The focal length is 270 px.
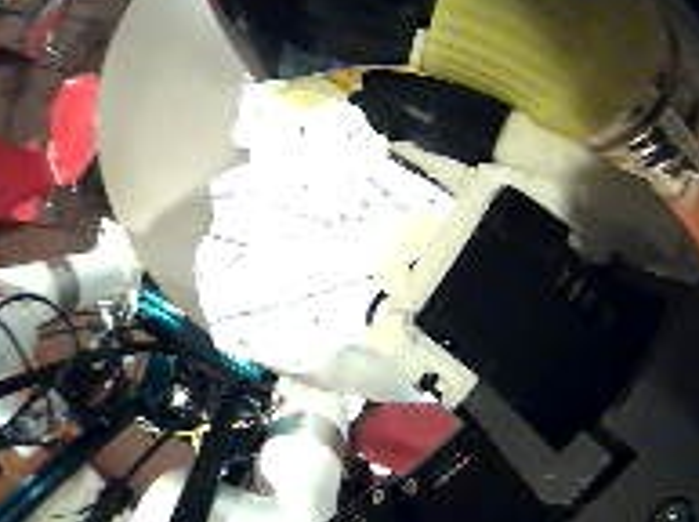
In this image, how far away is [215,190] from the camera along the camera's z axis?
0.319m

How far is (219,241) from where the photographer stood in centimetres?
27.3

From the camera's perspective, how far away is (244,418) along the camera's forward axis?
465 mm

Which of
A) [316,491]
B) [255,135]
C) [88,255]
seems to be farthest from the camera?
[88,255]

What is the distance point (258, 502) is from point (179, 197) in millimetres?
368

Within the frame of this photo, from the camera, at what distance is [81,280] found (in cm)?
31.2

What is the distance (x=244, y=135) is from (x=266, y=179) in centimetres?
6.9

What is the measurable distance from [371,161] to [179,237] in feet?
0.875

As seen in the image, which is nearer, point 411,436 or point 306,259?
point 306,259

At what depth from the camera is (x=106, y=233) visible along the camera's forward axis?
0.416 m

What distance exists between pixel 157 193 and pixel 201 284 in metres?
0.182

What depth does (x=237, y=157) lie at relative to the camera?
0.321 metres

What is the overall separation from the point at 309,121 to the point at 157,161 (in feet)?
0.802

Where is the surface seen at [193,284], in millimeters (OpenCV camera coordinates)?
(-211, 25, 341)

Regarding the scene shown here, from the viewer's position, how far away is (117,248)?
0.408 metres

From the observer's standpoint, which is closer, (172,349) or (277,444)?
(277,444)

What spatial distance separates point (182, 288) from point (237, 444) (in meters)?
0.414

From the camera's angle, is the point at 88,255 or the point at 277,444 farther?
the point at 88,255

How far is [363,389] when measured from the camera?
13.08 inches

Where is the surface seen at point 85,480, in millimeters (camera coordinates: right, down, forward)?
(-2720, 2148, 1413)

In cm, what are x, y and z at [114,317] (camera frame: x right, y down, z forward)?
(-45.4, 8.8, 41.2)

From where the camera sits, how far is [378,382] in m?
0.329

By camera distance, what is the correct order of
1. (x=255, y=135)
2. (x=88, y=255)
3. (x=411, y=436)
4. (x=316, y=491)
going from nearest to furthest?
1. (x=316, y=491)
2. (x=255, y=135)
3. (x=88, y=255)
4. (x=411, y=436)
